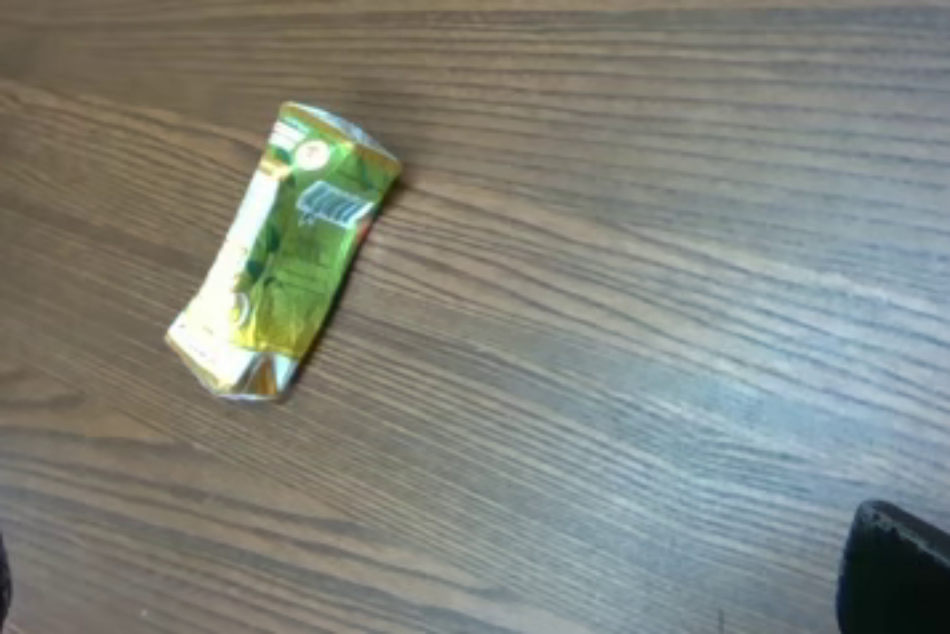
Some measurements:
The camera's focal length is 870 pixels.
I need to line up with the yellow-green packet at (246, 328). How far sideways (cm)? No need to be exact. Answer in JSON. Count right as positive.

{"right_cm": -8}

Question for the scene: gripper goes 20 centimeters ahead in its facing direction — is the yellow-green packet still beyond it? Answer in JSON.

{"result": true}

